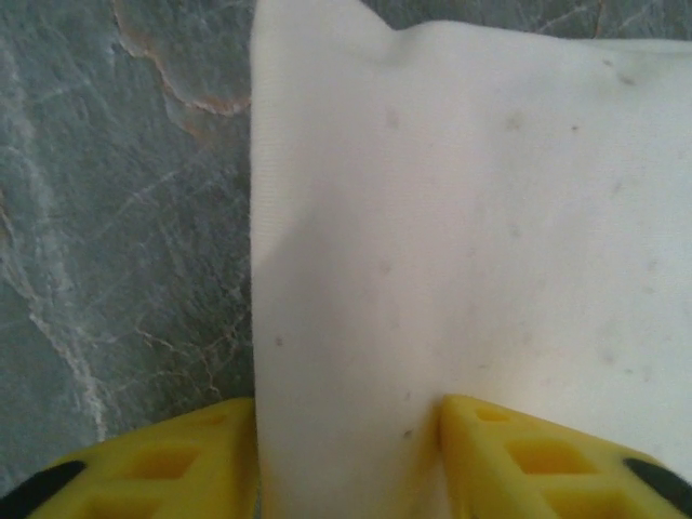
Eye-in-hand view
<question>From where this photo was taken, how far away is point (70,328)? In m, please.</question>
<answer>About 0.084 meters</answer>
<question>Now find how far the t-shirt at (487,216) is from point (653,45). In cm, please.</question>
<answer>About 6.5 centimeters</answer>
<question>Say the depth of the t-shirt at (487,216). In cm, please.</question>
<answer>About 8.9 centimeters</answer>
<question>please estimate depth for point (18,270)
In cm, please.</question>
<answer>About 8.1 centimeters</answer>
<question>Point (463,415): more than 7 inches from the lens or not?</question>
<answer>No</answer>
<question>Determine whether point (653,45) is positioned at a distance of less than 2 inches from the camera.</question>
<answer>No</answer>
